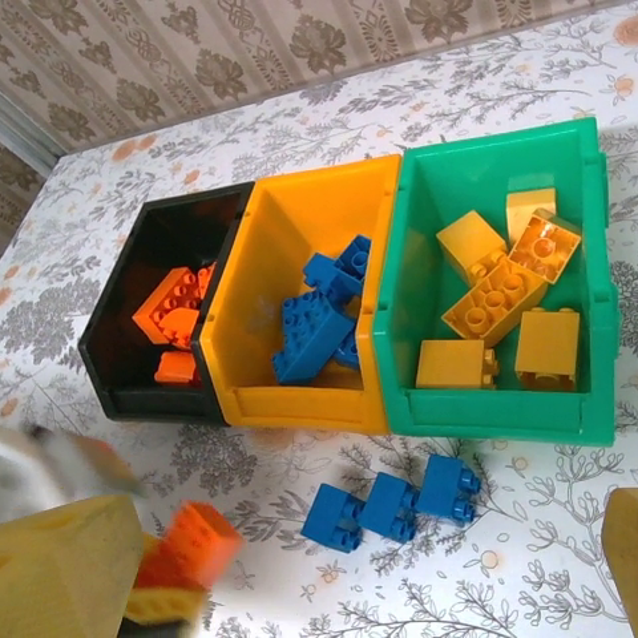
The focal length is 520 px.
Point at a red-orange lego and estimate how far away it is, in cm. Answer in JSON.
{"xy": [177, 291], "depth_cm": 43.7}
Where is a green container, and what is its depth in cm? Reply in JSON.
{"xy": [448, 180], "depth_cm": 35.1}
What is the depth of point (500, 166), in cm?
33.3
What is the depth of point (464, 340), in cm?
31.0
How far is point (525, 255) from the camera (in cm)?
31.4
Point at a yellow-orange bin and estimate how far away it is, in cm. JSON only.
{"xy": [306, 213], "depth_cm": 40.7}
